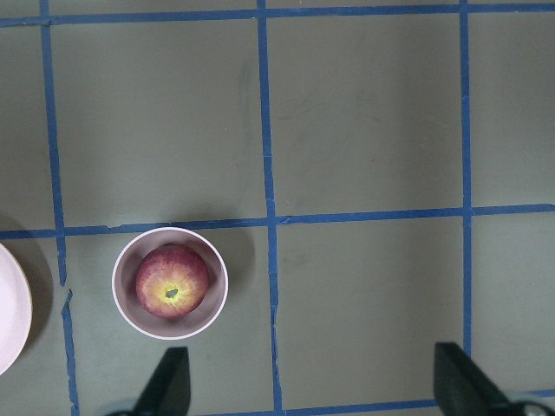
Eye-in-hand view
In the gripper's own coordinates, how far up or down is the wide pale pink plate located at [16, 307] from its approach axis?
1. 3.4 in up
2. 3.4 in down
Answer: 2
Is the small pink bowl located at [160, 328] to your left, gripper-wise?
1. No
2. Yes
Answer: 2
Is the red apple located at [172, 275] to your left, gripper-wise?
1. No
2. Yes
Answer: 2
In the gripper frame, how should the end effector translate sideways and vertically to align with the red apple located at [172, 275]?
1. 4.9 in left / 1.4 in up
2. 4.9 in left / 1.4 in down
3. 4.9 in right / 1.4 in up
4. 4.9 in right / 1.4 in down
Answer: 2
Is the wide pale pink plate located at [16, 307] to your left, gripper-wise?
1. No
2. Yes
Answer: 2
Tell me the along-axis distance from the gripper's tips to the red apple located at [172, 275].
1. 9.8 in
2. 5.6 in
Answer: 1
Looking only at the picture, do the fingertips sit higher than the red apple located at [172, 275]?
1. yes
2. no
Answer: 2
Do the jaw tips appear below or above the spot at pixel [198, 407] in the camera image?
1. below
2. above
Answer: 2
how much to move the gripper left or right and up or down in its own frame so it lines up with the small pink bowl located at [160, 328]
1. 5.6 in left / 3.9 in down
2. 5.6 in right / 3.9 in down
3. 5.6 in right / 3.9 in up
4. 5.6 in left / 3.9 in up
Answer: 1
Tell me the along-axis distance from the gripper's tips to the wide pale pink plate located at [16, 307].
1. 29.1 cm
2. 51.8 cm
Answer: 1
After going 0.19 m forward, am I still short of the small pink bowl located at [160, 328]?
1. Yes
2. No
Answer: 1
